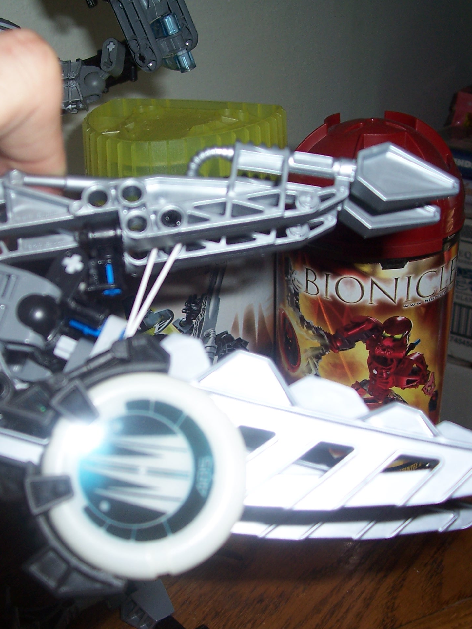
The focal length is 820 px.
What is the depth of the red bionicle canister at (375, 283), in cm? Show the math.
Opposite edges: (407, 113), (369, 407)
Real size ≈ 17.8 cm
Size in the image = sqrt((407 - 369)^2 + (407 - 113)^2) = 296 px
Distance = focal length * real size / size in the image = 820 * 17.8 / 296 = 49.3 cm
